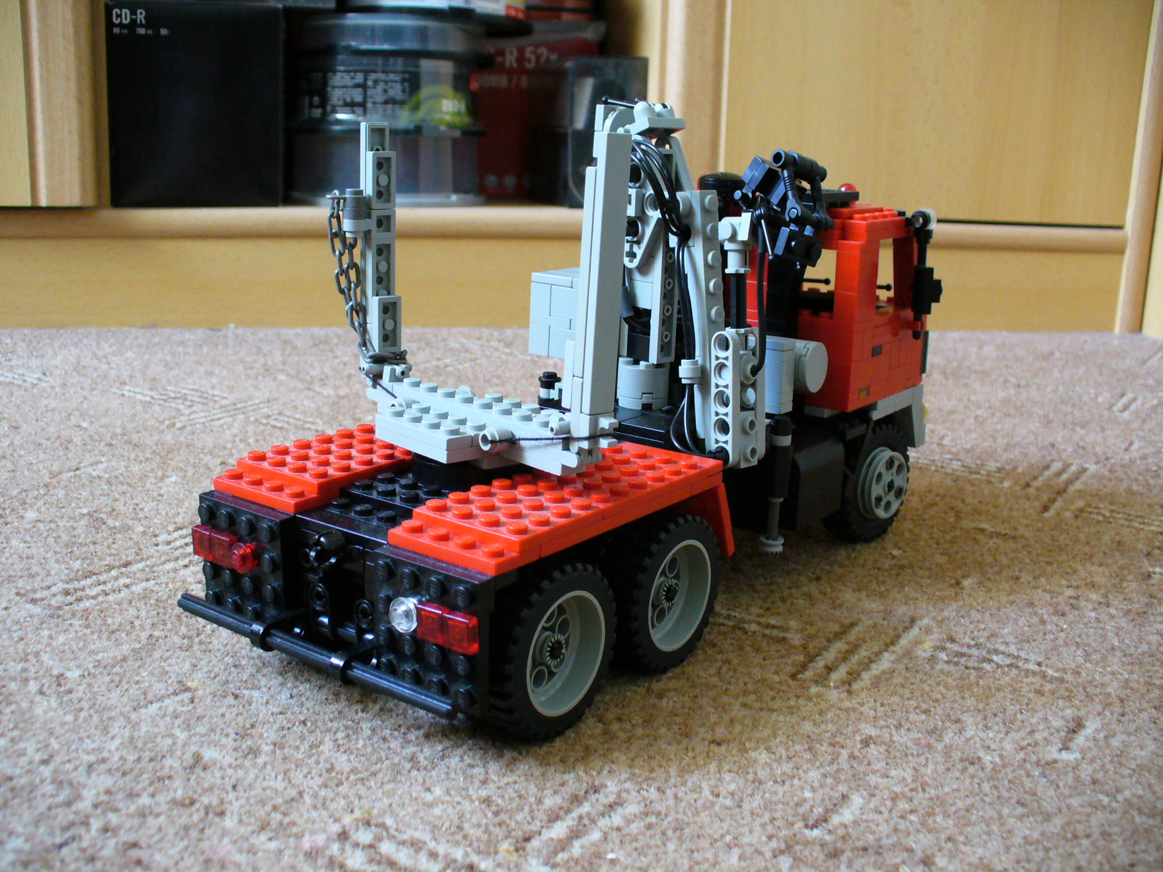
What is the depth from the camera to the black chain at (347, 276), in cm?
36.1
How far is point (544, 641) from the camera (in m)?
0.292
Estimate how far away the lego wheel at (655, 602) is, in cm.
33.9
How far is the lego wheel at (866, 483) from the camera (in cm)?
45.0
